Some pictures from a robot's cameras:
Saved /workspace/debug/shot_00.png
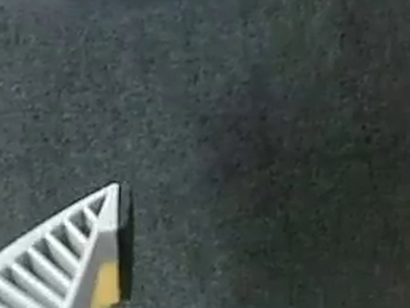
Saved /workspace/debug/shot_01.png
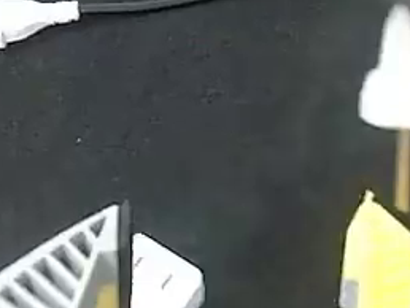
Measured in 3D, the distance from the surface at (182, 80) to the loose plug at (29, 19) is seven centimetres.
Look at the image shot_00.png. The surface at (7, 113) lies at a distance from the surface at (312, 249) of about six centimetres.
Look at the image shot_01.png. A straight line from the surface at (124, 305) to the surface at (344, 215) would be fourteen centimetres long.
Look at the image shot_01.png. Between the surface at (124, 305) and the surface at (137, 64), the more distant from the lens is the surface at (137, 64).
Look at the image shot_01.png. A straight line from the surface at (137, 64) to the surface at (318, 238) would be ten centimetres long.
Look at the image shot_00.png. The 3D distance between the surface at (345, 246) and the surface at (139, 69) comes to five centimetres.
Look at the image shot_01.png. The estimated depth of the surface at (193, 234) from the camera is twenty-four centimetres.
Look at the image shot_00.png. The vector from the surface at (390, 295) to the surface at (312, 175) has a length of two centimetres.
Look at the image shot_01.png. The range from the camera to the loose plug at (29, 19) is twenty-nine centimetres.
